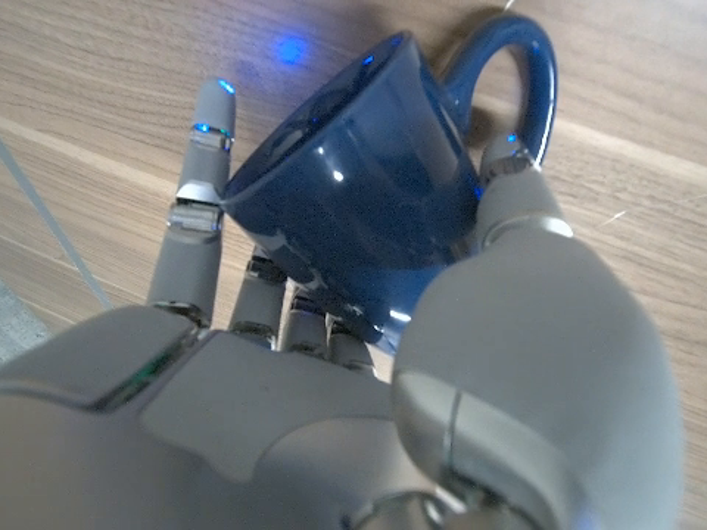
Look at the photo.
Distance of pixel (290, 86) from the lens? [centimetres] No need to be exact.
14 cm
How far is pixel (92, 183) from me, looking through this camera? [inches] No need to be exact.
9 in
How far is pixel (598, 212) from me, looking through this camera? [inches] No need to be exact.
5 in
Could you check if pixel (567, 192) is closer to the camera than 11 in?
Yes
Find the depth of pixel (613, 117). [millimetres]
111 mm
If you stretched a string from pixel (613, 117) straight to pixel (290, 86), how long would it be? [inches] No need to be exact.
5 in
